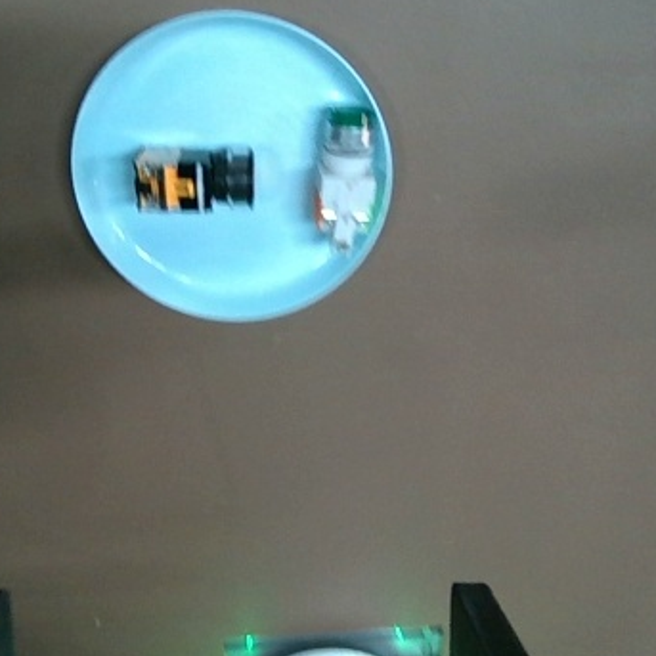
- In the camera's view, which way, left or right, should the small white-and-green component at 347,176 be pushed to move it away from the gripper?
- Right.
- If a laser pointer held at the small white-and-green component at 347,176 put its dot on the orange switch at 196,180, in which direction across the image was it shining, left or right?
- Left.
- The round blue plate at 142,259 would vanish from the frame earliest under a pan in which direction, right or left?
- Right.
